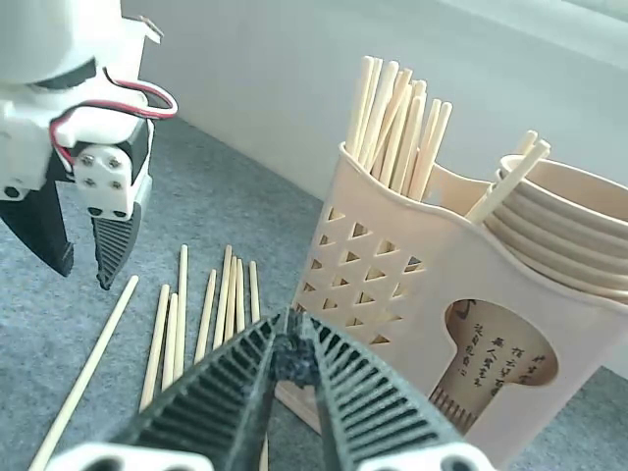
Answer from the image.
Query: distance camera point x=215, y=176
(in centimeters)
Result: 50.2 centimeters
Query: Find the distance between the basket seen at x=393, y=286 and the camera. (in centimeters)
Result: 20.8 centimeters
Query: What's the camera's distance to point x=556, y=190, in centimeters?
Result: 21.7 centimeters
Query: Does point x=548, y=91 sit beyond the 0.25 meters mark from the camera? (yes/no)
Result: yes
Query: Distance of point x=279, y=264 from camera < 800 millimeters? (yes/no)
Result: yes
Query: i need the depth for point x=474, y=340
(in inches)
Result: 8.0 inches
